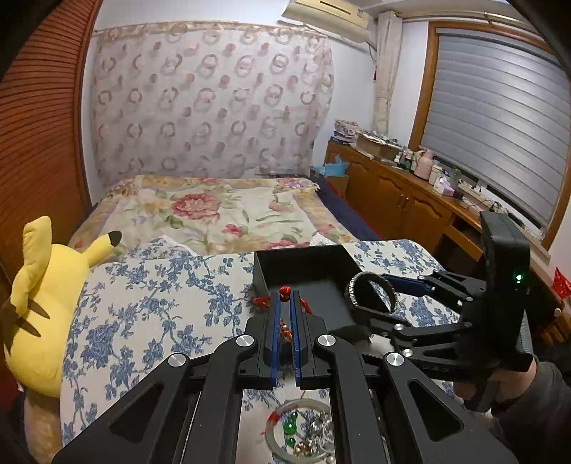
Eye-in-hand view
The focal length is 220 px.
**Question:** camera distance: the spot at (196, 371) less than the spot at (261, 110)?
**Answer:** Yes

**Question:** Depth estimate for the spot at (384, 213), please. Round it. Don't use digits.
**Answer:** Five feet

**Question:** What's the depth to the spot at (280, 152)? Round it. Don't use digits.
**Answer:** Seven feet

**Question:** Camera distance of the spot at (183, 84)? Round it. Don't use digits.
**Answer:** Four feet

**Question:** Looking at this photo, what's the depth of the spot at (347, 73)? Round it. Don't use digits.
**Answer:** Six feet

